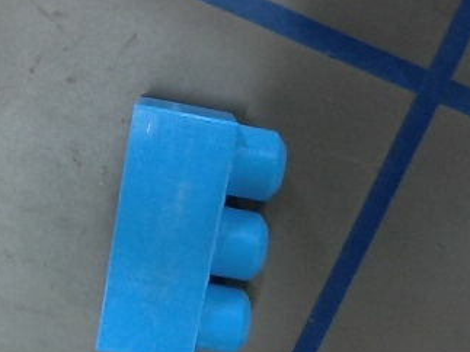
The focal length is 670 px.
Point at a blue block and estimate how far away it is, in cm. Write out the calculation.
Location: (191, 157)
Edge pixels: (117, 223), (267, 248)
Size in pixels = sqrt((267 - 117)**2 + (248 - 223)**2) = 152 px
Physical size ~ 5.6 cm
Distance from the camera = focal length * physical size / size in pixels = 670 * 5.6 / 152 = 24.7 cm
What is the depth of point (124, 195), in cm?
24.2
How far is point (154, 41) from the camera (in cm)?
25.7
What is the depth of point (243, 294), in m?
0.267
